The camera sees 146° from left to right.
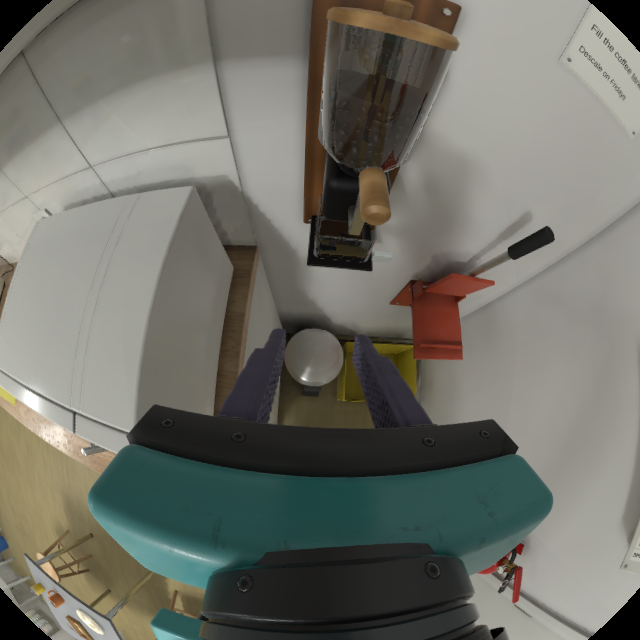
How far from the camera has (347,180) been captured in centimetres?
25.0

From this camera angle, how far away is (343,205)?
0.282 metres

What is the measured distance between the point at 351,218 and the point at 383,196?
0.104m

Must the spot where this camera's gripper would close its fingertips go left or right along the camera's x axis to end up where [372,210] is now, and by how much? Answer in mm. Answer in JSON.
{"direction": "right", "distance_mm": 39}

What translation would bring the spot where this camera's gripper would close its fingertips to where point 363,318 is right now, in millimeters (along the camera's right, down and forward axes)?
(189, -27, 876)

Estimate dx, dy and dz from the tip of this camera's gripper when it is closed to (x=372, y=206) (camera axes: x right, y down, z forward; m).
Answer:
(0.039, -0.105, -0.037)

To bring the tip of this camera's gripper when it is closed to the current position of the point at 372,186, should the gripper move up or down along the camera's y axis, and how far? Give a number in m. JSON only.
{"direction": "up", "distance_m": 0.125}

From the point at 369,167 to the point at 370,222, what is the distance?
5.3 centimetres

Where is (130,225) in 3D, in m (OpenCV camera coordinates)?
(-0.263, -0.131, 0.262)

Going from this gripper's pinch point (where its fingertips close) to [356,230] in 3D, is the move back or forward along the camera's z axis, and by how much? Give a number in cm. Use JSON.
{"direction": "forward", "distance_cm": 6.5}

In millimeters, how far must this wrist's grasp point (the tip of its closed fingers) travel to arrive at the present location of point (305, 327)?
1083

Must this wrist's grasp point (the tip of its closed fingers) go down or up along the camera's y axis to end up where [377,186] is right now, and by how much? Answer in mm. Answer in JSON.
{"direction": "up", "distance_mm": 125}

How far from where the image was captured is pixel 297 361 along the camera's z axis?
1019mm

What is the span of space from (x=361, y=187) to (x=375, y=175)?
0.053 feet

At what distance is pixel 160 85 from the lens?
6.65 inches

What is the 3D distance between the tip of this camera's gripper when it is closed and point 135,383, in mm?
200

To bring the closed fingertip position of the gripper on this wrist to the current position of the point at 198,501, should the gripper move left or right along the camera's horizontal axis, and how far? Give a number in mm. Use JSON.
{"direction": "left", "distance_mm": 27}

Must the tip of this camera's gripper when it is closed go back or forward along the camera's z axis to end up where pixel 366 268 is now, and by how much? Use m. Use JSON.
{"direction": "forward", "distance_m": 0.200}

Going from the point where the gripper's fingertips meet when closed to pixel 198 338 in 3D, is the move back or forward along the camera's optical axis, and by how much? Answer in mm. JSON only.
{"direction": "forward", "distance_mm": 162}

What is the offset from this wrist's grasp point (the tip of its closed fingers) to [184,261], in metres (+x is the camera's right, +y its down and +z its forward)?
(-0.183, -0.100, 0.093)
